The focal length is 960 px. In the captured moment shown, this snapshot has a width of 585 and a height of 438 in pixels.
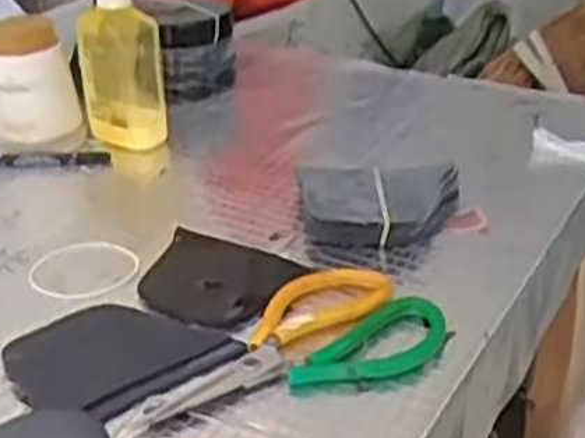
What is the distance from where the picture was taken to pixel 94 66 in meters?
0.788

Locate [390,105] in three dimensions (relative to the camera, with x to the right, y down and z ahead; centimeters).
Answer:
(9.3, -10.8, 91.7)

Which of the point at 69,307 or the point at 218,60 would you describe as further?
the point at 218,60

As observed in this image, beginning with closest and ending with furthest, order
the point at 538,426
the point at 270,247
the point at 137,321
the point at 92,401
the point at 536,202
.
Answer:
1. the point at 92,401
2. the point at 137,321
3. the point at 270,247
4. the point at 536,202
5. the point at 538,426

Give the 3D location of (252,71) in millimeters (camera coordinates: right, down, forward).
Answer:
(-42, -153, 1016)

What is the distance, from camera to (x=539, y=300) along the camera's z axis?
26.53 inches

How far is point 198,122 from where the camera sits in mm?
930

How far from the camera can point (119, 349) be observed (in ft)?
1.849

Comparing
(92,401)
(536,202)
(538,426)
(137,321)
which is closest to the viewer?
(92,401)

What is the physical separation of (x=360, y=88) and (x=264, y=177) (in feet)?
0.712

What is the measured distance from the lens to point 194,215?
2.338ft

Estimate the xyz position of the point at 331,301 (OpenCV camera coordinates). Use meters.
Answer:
(0.025, 0.053, 0.617)

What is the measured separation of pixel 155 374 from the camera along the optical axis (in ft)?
1.751

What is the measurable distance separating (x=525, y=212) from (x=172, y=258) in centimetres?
28.5

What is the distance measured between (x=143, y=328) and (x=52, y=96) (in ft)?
1.002

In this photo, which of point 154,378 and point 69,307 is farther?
point 69,307

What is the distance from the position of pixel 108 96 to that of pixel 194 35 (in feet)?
0.476

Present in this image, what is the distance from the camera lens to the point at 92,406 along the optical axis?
1.699 feet

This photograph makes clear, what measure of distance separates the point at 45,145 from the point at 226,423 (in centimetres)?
38.3

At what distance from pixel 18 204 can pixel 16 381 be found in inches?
9.68

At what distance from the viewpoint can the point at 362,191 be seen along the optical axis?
2.249 feet

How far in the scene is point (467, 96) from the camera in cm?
90.9
